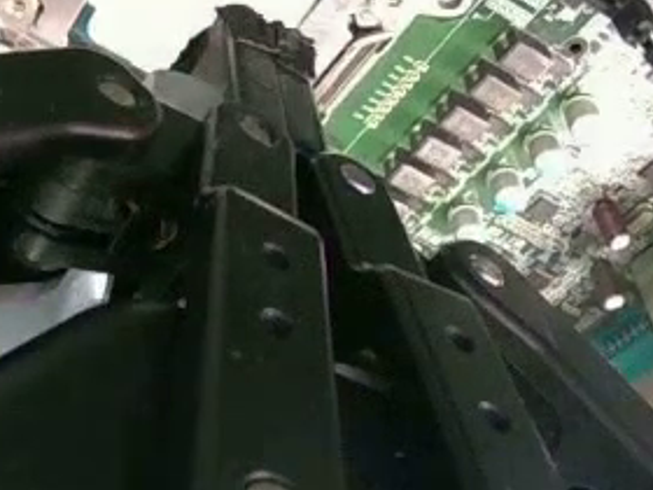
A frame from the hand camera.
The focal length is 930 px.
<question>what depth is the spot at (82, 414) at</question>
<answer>~7.3 cm</answer>
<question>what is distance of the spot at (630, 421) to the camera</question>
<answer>~10.8 cm</answer>
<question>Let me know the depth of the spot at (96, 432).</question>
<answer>~7.2 cm</answer>
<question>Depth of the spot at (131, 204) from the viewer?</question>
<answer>~10.9 cm</answer>
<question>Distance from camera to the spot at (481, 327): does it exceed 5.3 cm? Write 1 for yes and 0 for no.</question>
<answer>1</answer>
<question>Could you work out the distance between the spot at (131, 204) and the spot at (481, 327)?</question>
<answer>~4.1 cm</answer>
